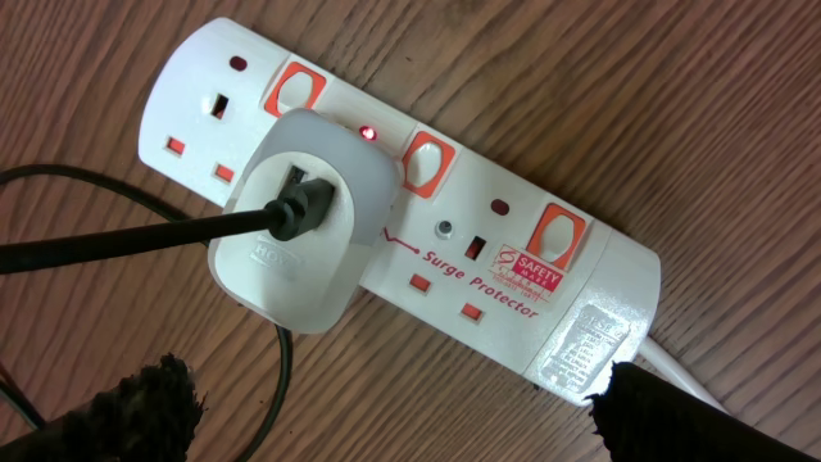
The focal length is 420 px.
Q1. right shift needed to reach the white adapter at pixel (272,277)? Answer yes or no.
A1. no

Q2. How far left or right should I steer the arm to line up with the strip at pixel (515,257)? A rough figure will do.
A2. right 4 centimeters

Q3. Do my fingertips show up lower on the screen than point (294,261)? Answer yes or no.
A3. yes

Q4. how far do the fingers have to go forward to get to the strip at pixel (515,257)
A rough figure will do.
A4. approximately 6 centimeters

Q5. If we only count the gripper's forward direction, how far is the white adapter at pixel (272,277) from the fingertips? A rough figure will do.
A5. approximately 4 centimeters

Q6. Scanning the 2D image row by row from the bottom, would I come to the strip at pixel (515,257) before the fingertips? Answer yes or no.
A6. no

